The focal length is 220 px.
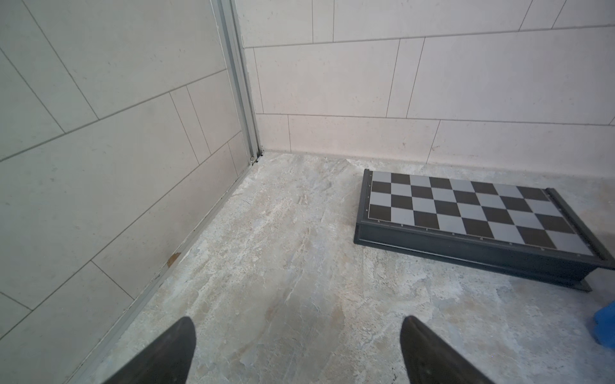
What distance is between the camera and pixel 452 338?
0.673 ft

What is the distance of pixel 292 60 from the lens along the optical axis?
1.400 feet

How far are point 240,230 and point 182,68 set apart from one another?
0.260m

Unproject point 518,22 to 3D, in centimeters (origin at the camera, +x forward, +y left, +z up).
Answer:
(30.4, -30.8, 23.3)

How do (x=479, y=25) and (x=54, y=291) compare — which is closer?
(x=54, y=291)

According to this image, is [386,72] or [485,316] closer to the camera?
[485,316]

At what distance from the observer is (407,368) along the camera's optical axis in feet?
0.292

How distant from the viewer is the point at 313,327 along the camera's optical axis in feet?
0.731

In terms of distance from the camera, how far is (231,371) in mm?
201

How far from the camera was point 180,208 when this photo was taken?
0.370 m

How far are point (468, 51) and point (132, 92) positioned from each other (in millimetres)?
491

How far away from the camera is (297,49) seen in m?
0.413

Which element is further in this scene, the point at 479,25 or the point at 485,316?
the point at 479,25

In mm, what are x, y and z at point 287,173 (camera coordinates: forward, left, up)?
(441, 27, 46)

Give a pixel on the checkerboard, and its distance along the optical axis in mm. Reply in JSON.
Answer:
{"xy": [466, 209], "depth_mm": 276}

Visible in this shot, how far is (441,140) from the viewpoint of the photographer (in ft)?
1.387

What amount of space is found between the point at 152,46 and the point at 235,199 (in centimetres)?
23.6

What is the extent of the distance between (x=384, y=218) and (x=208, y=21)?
427 millimetres
